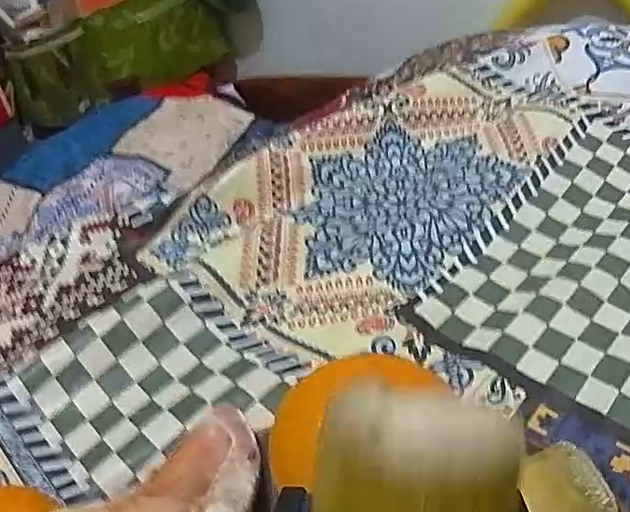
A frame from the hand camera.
Prompt: Report the depth value at the spot at pixel [485, 356].
Response: About 23.7 centimeters.

Prompt: So is the spot at pixel [432, 188] further from the camera than 70 centimeters, would you say? Reply YES or NO.
Response: NO.

Prompt: Tell me the distance from the viewpoint to the spot at pixel [292, 30].
Response: About 154.2 centimeters.

Prompt: Quick one: depth of the spot at pixel [140, 445]?
Response: About 22.7 centimeters.

